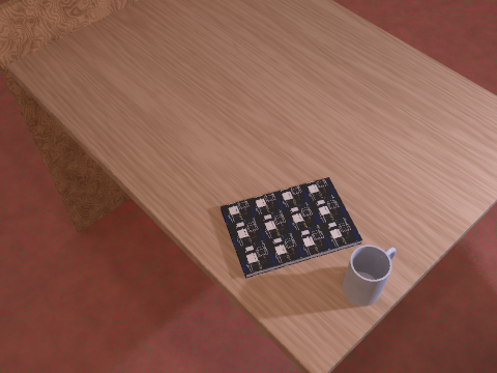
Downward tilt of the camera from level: 53°
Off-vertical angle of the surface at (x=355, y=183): 90°
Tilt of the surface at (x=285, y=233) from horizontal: 0°
